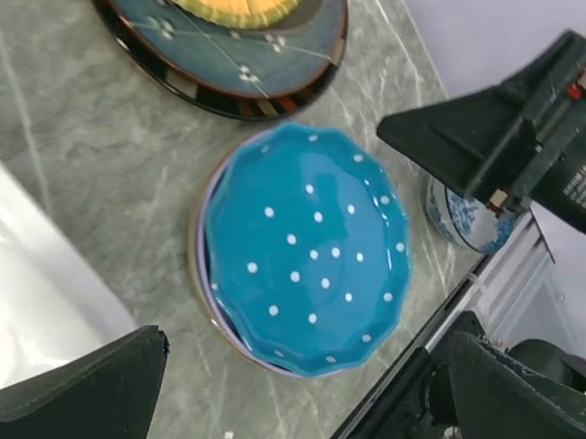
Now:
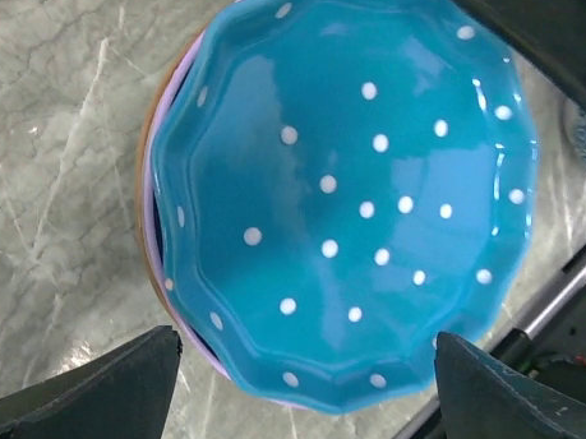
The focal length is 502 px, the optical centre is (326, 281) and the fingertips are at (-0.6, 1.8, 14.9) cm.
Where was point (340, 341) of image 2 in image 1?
[305, 334]
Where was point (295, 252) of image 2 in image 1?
[276, 277]
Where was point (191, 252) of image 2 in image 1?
[220, 273]
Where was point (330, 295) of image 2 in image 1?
[297, 305]
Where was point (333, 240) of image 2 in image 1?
[297, 272]
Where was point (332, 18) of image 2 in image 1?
[289, 152]
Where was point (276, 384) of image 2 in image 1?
[271, 354]
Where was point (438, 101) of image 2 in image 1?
[348, 194]
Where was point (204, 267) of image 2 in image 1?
[227, 284]
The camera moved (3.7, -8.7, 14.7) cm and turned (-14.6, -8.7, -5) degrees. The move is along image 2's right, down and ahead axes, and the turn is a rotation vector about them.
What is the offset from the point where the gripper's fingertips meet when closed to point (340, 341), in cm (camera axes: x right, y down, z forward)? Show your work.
Same point in image 1: (305, 334)
Lens distortion: small
With the camera's turn undone = (305, 334) rotated by (14.6, 8.7, 5) degrees = (383, 206)
Disparity in y = 206 - 341 = -135 px
Pixels from centre = 206 - 281 = -75 px
Depth = (focal length * move down - pixels from centre * move ahead) / disparity = (502 * (-8.7) - (-75) * 14.7) / (-135) = (-4367.4 - (-1102.5)) / (-135) = -3264.9 / (-135) = 24.2 cm
Right of the camera = (x - centre x) * depth / focal length = (340 - 326) * 24.2 / 502 = 0.7 cm
Down from the camera = (y - centre y) * depth / focal length = (341 - 281) * 24.2 / 502 = 2.9 cm
Offset = (right, down, depth) - fingertips = (0.7, 2.9, 24.2) - (-0.6, 1.8, 14.9) = (1.3, 1.1, 9.3) cm
Is that point where the fingertips would close? no
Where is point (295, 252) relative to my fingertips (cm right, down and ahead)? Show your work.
Same point in image 1: (276, 277)
Lens distortion: small
With the camera's turn undone = (276, 277) rotated by (14.6, 8.7, 5) degrees = (359, 145)
Disparity in y = 145 - 252 = -107 px
Pixels from centre = 145 - 281 = -136 px
Depth = (focal length * move down - pixels from centre * move ahead) / disparity = (502 * (-8.7) - (-136) * 14.7) / (-107) = (-4367.4 - (-1999.2)) / (-107) = -2368.2 / (-107) = 22.1 cm
Right of the camera = (x - centre x) * depth / focal length = (295 - 326) * 22.1 / 502 = -1.4 cm
Down from the camera = (y - centre y) * depth / focal length = (252 - 281) * 22.1 / 502 = -1.3 cm
Offset = (right, down, depth) - fingertips = (-1.4, -1.3, 22.1) - (-0.6, 1.8, 14.9) = (-0.8, -3.1, 7.2) cm
Is that point where the fingertips would close? no
